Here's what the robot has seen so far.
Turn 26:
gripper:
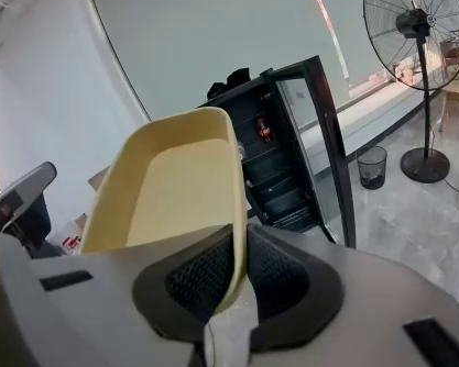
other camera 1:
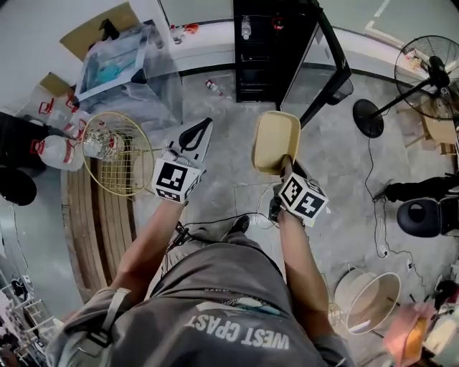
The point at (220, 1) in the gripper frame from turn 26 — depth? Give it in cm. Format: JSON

{"value_cm": 73.6}

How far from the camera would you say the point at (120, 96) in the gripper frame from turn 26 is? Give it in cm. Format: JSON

{"value_cm": 89.0}

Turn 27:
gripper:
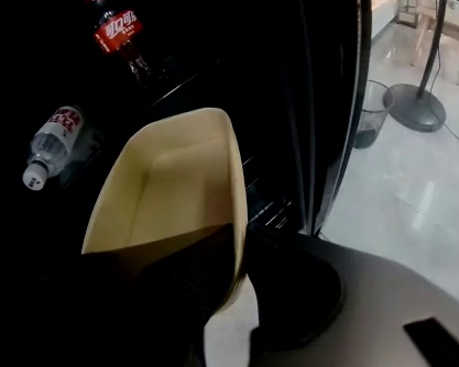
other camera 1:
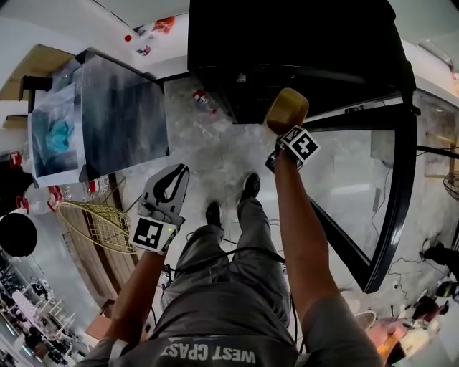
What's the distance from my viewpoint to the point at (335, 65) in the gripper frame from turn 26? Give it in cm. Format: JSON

{"value_cm": 100.0}

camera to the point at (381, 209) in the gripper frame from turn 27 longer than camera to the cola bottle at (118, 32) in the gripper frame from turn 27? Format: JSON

{"value": true}

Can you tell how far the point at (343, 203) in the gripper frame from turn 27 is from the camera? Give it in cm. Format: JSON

{"value_cm": 57.2}

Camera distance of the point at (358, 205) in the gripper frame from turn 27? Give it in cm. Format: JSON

{"value_cm": 54.6}

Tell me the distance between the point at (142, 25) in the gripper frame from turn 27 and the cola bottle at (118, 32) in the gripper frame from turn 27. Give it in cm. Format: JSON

{"value_cm": 3.1}

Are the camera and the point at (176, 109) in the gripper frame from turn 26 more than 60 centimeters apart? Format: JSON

{"value": true}

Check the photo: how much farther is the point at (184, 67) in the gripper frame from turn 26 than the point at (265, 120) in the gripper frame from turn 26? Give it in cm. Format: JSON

{"value_cm": 17.5}

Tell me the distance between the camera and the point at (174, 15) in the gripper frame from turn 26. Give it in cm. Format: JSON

{"value_cm": 76.9}

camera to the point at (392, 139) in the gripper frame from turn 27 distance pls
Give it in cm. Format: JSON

{"value_cm": 55.1}

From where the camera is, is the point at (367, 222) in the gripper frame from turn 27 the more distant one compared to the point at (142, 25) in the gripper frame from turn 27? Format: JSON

{"value": true}

